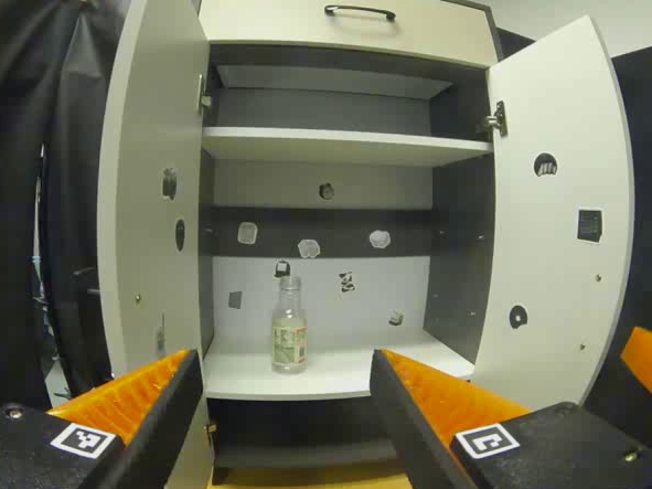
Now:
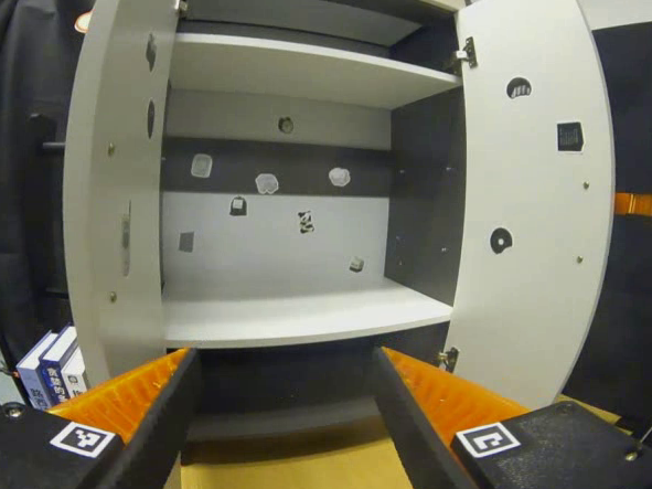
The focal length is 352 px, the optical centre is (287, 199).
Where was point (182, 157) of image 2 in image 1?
[229, 225]
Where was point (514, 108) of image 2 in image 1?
[540, 187]
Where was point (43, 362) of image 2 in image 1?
hidden
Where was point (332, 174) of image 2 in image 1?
[372, 237]
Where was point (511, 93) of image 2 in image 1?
[538, 170]
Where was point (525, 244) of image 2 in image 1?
[538, 325]
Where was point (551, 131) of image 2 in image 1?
[572, 217]
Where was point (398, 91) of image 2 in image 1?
[434, 155]
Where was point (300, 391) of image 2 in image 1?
[331, 435]
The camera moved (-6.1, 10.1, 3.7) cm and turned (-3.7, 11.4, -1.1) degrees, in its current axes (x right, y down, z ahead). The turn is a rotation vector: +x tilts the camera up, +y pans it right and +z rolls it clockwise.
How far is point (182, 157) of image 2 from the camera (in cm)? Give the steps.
In image 1: (229, 225)
Lens distortion: too large to triangulate
Estimated depth ≈ 64.7 cm
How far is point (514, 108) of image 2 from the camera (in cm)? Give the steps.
In image 1: (540, 187)
Lens distortion: too large to triangulate
Estimated depth ≈ 39.7 cm
